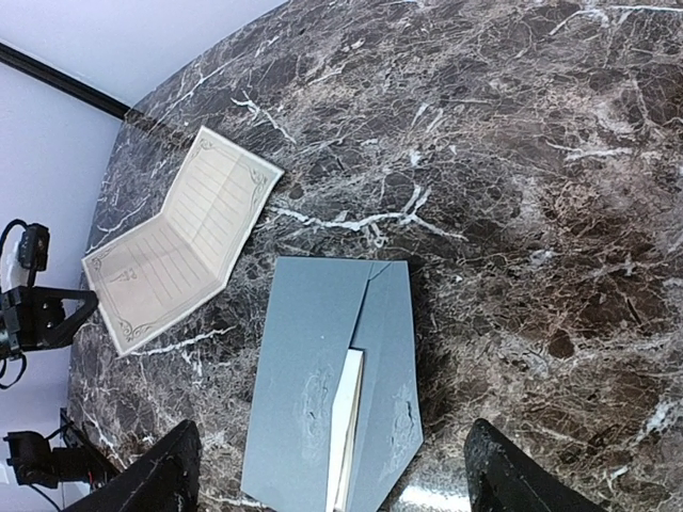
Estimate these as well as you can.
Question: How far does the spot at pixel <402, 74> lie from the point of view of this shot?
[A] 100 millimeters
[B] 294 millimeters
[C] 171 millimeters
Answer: [B]

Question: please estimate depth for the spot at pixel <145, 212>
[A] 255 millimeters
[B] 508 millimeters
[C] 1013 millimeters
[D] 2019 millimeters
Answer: [B]

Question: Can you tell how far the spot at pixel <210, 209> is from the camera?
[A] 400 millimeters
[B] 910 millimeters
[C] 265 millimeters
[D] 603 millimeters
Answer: [A]

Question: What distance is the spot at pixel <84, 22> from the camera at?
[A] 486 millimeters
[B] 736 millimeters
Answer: [A]

